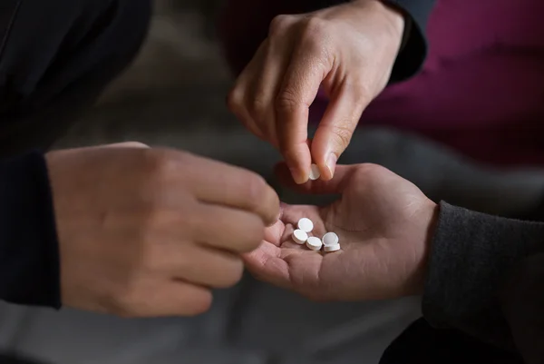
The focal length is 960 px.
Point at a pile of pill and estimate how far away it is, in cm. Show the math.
Location: (315, 241)
Edges: (295, 230), (339, 249)
Size in the image = sqrt((339 - 295)^2 + (249 - 230)^2) = 48 px
Actual size ≈ 2.6 cm
Depth = focal length * actual size / size in the image = 960 * 2.6 / 48 = 52.0 cm
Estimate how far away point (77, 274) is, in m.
0.408
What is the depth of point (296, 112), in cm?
49.5
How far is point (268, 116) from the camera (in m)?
0.510
